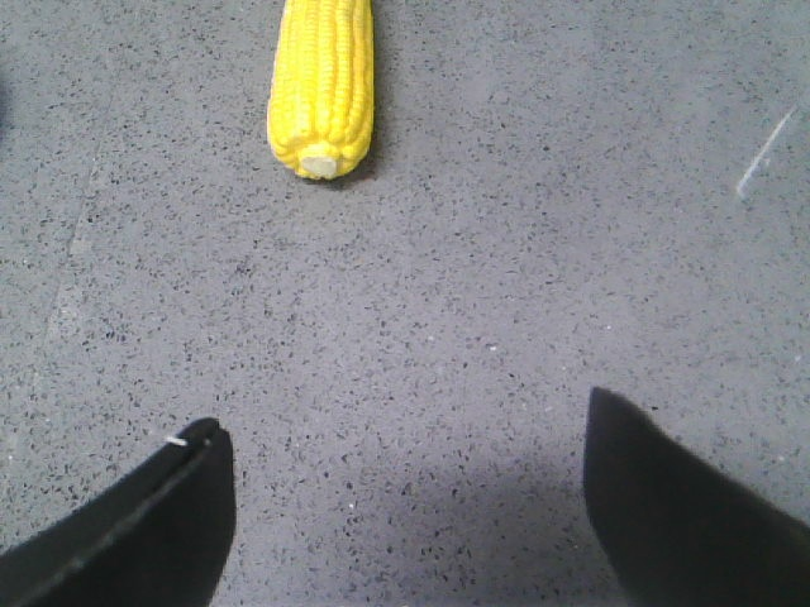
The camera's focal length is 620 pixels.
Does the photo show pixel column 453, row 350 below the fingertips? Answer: No.
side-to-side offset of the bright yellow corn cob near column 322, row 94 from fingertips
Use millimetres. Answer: Something like 42 mm to the left.
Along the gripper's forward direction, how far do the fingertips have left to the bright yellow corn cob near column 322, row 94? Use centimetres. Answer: Roughly 20.9 cm.
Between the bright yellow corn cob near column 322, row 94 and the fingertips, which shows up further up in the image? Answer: The bright yellow corn cob near column 322, row 94 is further up in the image.
